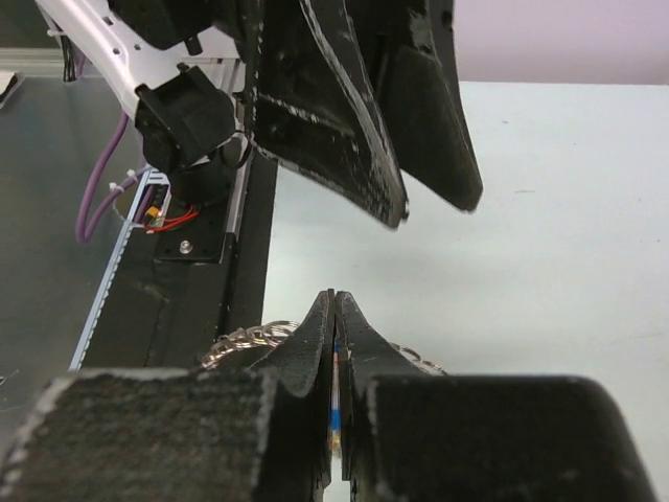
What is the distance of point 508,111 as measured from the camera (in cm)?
60.8

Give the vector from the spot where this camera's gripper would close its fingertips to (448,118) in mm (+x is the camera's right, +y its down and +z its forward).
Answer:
(47, -72, 19)

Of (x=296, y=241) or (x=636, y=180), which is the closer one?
(x=296, y=241)

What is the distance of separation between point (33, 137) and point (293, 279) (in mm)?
434

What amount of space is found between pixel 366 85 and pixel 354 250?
1.038 feet

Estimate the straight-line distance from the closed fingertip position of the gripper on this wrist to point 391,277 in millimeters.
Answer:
294

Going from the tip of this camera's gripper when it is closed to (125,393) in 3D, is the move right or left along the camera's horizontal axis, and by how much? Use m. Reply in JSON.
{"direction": "left", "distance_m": 0.016}

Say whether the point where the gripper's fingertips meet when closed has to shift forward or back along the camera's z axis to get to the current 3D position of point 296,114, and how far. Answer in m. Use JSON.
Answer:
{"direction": "forward", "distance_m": 0.022}

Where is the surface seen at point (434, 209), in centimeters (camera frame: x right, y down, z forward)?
(11.5, -5.3, 49.5)

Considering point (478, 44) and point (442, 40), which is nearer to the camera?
point (442, 40)

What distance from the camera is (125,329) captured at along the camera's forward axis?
39.3 centimetres

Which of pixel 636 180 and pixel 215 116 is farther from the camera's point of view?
pixel 636 180

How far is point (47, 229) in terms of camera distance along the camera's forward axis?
0.465 m

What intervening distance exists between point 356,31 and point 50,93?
635 mm

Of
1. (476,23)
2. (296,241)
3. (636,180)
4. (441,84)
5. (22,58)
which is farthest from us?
(22,58)

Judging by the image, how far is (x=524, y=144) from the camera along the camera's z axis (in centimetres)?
56.5

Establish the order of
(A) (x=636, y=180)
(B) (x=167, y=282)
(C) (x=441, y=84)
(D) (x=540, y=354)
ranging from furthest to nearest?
(A) (x=636, y=180), (B) (x=167, y=282), (D) (x=540, y=354), (C) (x=441, y=84)

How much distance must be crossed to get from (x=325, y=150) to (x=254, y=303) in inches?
11.15

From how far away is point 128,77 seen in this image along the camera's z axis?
1.163 feet

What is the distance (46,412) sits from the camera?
3.3 centimetres

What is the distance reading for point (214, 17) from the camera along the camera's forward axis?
0.766 ft

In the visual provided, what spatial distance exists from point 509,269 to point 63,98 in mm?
672

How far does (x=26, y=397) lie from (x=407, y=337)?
0.348 meters

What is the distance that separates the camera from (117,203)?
490mm

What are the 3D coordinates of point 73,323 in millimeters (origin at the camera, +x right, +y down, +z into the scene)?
(-262, 69, 398)

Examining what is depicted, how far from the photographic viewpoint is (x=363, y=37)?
189mm

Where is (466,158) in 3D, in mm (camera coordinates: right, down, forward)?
(52, -39, 166)
